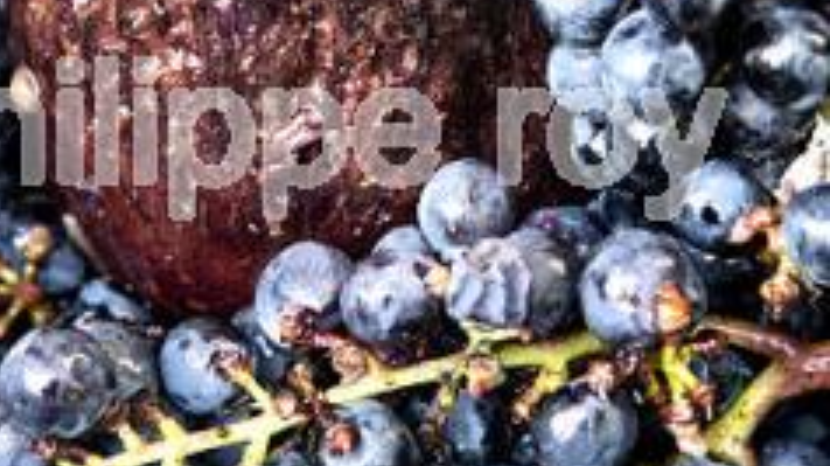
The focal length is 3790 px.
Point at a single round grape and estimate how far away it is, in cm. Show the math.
Position in the image: (642, 289)
Opposite edges: (583, 299), (702, 278)
Size in the image = √((702 − 583)² + (299 − 278)²) = 121 px
Physical size ≈ 1.4 cm
Distance = focal length × physical size / size in the image = 3790 × 1.4 / 121 = 43.9 cm
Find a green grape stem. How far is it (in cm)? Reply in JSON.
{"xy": [309, 411], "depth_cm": 44.9}
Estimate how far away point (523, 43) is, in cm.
47.5
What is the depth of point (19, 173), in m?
0.514
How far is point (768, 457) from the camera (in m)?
0.456
